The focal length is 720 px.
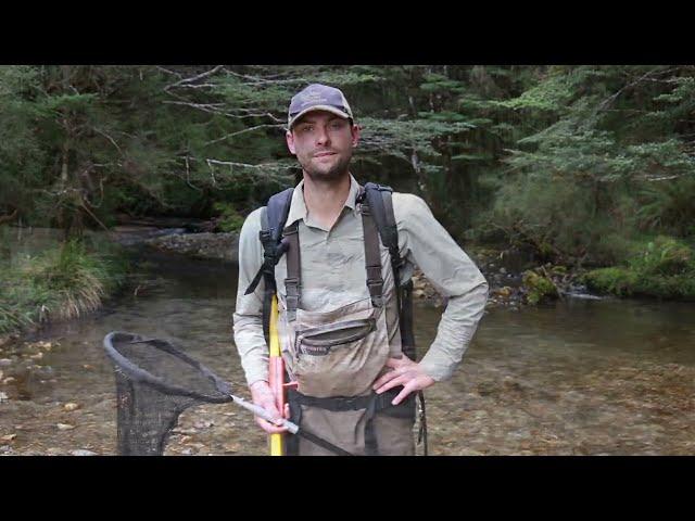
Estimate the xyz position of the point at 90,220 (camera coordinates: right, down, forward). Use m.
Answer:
(-5.10, -0.79, 14.22)

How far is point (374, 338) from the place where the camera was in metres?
2.30

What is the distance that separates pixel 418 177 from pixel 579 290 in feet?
23.1

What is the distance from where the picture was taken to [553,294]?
13.1 meters

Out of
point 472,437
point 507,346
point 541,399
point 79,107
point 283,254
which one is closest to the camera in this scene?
point 283,254

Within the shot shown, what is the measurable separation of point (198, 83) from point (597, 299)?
8389 mm

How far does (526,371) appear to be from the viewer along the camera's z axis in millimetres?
8375

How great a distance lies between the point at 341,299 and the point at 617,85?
12.1 meters

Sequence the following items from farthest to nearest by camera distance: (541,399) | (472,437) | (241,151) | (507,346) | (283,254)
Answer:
(241,151) > (507,346) > (541,399) > (472,437) > (283,254)

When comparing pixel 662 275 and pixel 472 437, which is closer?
pixel 472 437

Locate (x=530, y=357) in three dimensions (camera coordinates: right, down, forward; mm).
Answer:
(2311, 1227, 9039)

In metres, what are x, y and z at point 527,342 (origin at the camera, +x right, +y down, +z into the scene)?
(2.47, 1.13, 9.84)

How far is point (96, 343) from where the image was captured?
9.22 m

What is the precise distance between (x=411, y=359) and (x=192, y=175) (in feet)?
39.3

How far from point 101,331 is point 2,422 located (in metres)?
3.75

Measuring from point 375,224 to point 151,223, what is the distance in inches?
835

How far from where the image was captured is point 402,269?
2344 millimetres

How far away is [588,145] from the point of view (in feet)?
36.5

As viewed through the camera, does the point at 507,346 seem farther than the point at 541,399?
Yes

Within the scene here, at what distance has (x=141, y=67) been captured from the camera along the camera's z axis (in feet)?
40.0

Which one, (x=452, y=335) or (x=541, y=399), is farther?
(x=541, y=399)

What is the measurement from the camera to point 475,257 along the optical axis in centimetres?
1625

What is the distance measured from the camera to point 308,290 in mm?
2328
